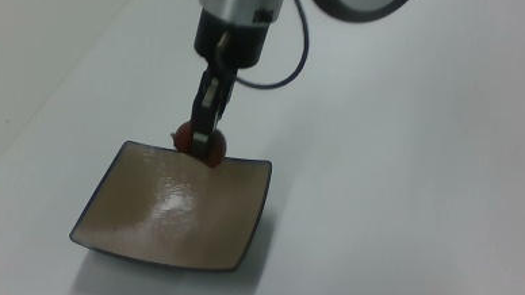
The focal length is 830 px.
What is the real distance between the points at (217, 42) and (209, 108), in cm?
7.0
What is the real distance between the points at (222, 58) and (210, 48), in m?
0.02
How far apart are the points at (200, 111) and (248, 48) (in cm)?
8.4
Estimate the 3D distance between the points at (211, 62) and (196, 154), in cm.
12.5
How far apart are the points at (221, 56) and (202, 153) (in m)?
0.14
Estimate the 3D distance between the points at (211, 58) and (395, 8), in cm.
20.4
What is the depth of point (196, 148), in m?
0.95
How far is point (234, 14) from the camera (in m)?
0.84
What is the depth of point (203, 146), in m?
0.95
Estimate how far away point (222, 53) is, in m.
0.87
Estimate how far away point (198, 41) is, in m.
0.89
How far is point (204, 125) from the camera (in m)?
0.91
